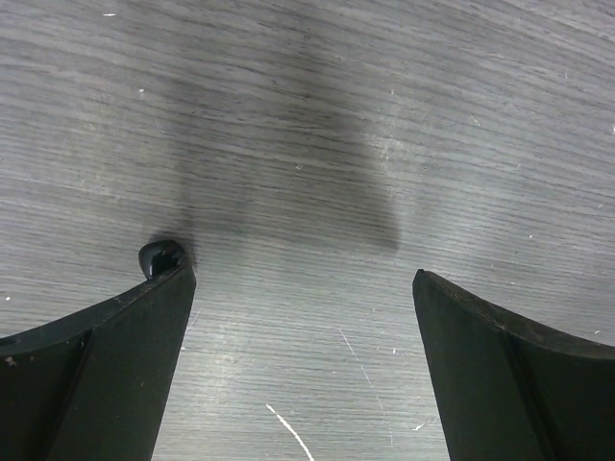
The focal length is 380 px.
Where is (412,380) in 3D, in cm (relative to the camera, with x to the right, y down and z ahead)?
(5.8, 8.2, 20.6)

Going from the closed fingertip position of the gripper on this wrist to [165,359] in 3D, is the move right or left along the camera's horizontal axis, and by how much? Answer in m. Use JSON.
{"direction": "left", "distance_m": 0.044}

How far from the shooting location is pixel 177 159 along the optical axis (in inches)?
5.24

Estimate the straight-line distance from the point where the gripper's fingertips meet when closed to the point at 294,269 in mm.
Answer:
12

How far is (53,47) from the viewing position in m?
0.112

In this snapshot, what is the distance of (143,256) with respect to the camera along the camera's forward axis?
140mm

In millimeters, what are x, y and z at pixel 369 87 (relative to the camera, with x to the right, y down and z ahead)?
(21, -50, 130)

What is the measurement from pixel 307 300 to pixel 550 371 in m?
0.112

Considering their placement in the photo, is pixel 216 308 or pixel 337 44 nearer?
pixel 337 44

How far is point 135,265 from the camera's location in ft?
0.494

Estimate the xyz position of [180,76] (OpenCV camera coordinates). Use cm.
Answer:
(-4.1, -5.0, 12.1)

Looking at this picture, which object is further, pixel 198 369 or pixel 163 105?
pixel 198 369

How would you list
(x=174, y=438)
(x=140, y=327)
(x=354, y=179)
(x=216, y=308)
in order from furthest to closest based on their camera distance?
(x=174, y=438)
(x=216, y=308)
(x=354, y=179)
(x=140, y=327)

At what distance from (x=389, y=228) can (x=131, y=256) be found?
10.5 centimetres

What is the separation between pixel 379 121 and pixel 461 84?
3.2 cm

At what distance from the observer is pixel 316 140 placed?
5.37 inches

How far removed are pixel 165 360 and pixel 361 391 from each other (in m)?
0.122

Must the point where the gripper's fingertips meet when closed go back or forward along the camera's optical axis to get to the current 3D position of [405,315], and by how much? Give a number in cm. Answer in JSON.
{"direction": "forward", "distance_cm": 3.3}

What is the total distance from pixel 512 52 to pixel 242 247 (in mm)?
123

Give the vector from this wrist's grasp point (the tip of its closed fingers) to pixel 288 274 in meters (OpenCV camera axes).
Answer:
(-0.006, 0.001, 0.013)

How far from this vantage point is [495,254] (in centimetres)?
17.2

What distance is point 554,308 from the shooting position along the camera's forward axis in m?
0.194

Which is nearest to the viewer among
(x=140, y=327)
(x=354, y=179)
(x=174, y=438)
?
(x=140, y=327)

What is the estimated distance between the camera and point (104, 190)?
13.5cm

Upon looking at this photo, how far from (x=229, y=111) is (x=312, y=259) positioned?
0.224 ft

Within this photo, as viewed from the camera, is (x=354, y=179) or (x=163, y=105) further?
(x=354, y=179)

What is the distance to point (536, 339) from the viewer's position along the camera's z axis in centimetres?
7.9
